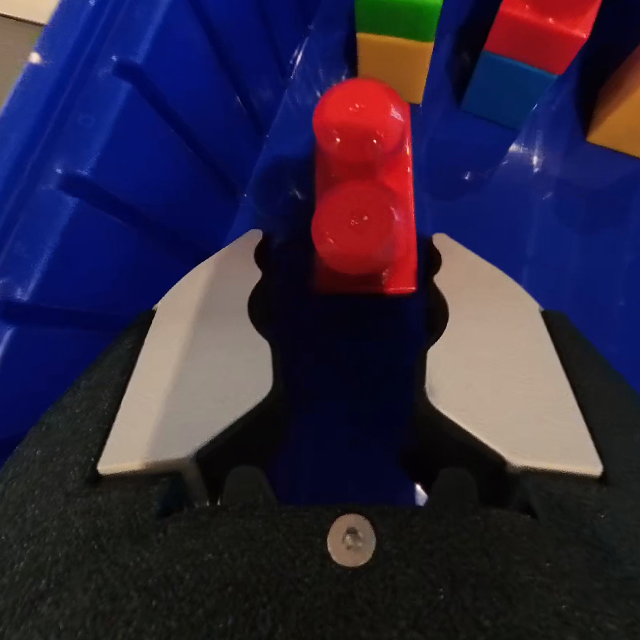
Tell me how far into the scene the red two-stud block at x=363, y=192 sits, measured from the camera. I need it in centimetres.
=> 9.8 cm
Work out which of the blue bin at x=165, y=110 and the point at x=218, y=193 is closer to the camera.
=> the blue bin at x=165, y=110
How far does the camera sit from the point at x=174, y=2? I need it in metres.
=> 0.100 m
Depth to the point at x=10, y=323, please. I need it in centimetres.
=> 9.7 cm
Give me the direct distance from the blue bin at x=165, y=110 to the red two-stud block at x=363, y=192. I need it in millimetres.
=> 66 mm
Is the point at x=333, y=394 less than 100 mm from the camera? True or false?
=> false
